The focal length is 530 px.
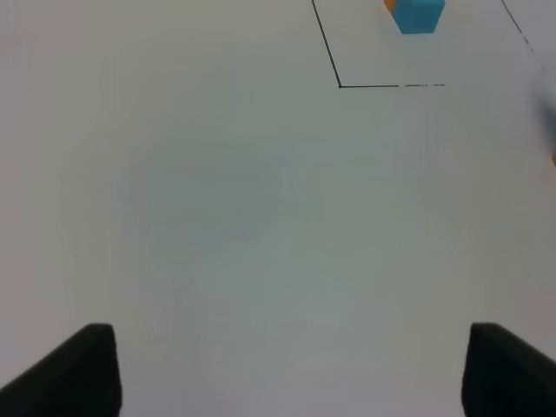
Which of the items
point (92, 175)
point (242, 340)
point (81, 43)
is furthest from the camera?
point (81, 43)

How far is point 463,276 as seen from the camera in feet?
1.30

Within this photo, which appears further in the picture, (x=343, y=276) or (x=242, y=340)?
(x=343, y=276)

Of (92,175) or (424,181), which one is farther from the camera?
(424,181)

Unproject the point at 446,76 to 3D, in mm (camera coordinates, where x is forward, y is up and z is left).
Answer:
(544, 139, -167)

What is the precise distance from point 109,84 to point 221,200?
160 mm

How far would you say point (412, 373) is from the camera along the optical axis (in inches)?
13.58

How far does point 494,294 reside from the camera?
39.2 centimetres

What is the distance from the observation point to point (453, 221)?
0.43m

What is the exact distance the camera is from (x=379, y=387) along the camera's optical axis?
0.34 metres

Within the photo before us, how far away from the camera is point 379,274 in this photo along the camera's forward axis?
1.271 feet

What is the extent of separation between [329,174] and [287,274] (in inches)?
4.19

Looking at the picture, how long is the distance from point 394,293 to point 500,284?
84mm

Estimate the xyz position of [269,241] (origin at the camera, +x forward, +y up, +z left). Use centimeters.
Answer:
(39.1, -2.2, 1.0)

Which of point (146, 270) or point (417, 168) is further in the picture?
point (417, 168)

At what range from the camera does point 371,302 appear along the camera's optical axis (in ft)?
1.22

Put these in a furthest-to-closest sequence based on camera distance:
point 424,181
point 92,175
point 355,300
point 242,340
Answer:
point 424,181 > point 92,175 > point 355,300 > point 242,340

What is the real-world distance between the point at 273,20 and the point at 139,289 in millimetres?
340

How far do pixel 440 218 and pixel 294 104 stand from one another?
168mm

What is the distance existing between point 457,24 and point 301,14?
18.0 centimetres

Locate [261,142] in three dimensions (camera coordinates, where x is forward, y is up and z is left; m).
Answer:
(0.452, 0.059, 0.018)

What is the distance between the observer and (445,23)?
602mm

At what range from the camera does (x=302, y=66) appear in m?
0.52
